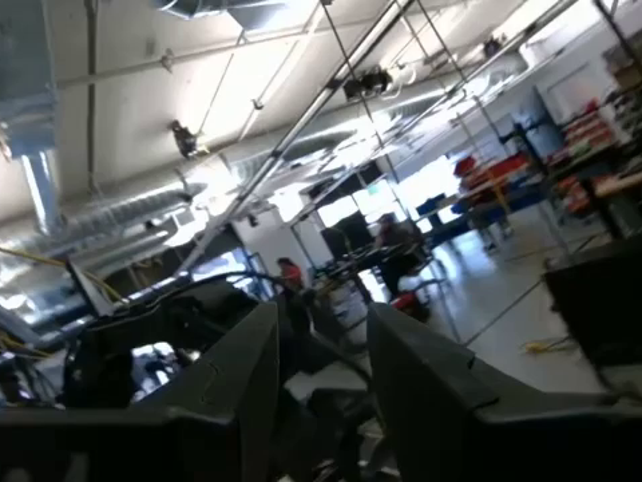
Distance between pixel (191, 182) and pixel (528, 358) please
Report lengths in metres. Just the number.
3.84
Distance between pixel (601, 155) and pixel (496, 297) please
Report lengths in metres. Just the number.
1.98
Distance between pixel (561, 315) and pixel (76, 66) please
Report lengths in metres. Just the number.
3.36
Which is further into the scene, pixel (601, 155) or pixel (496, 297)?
pixel (496, 297)
